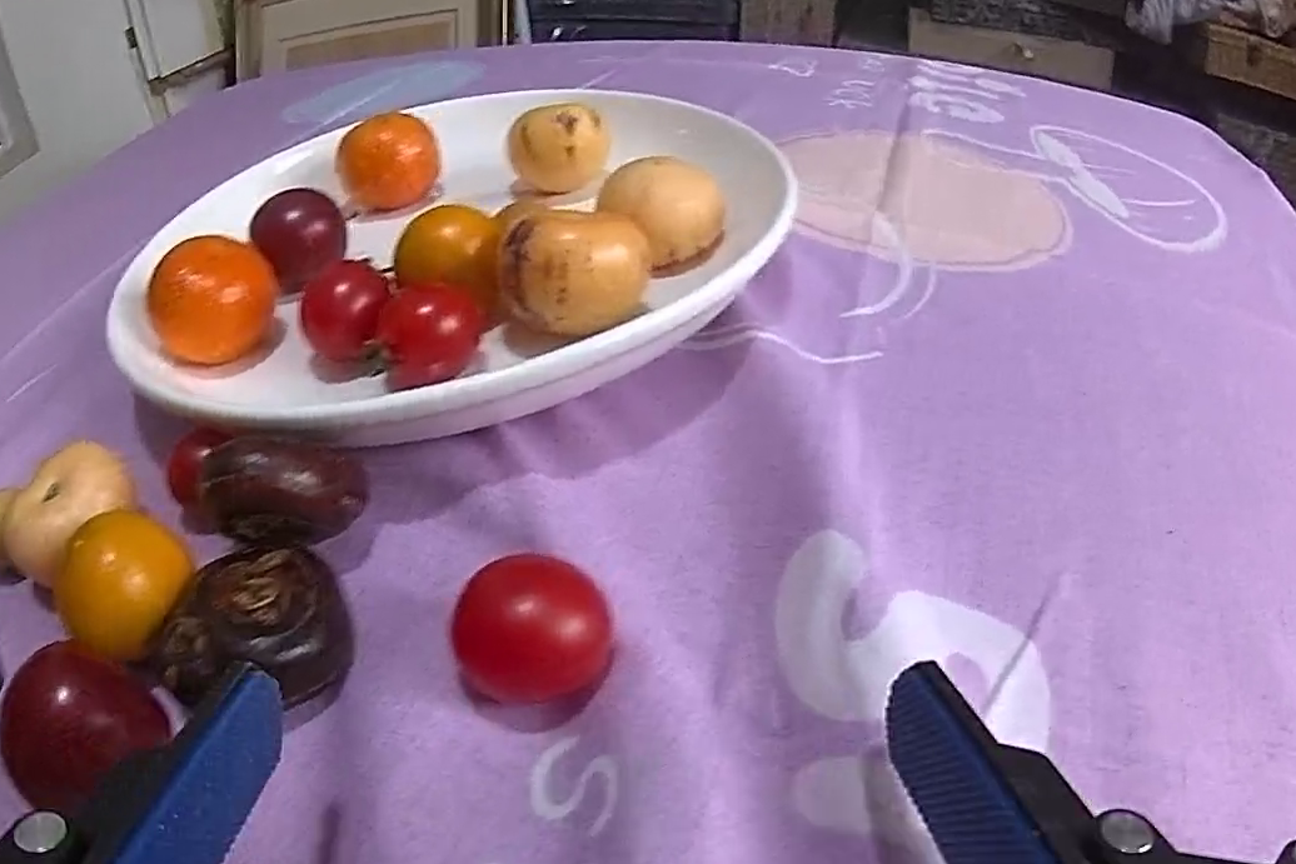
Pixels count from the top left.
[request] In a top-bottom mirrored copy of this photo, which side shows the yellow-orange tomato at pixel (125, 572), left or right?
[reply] Left.
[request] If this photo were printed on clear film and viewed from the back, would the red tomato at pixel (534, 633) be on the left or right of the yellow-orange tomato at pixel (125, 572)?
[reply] Left.
